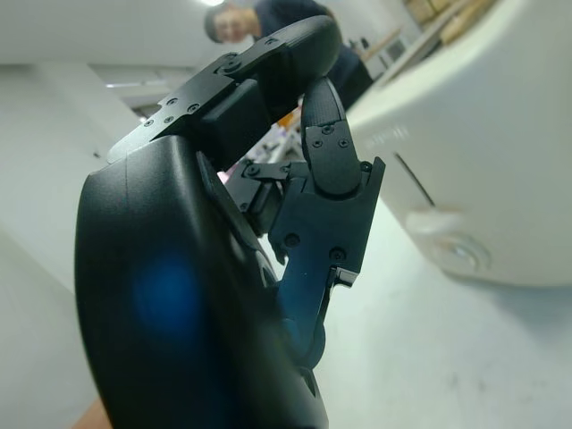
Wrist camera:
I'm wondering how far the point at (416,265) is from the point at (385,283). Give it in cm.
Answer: 3.6 centimeters
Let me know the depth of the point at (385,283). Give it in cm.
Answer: 27.8 centimeters
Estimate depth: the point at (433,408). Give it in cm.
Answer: 17.2 centimeters
